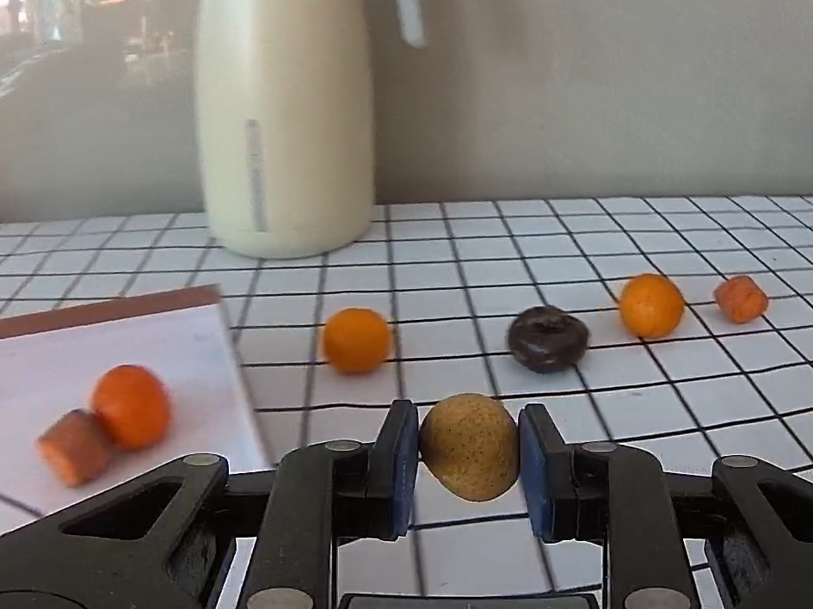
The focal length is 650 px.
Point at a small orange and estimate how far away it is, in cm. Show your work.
Pixel: (357, 339)
Edge pixels: (322, 341), (391, 341)
Span in the image = 391 − 322 = 69 px
Physical span ≈ 3.6 cm
Depth = focal length × physical span / span in the image = 650 × 3.6 / 69 = 33.9 cm
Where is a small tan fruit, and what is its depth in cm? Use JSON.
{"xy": [467, 440], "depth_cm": 13.8}
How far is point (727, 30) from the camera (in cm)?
57.0
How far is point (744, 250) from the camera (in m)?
0.493
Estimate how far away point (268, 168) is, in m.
0.419
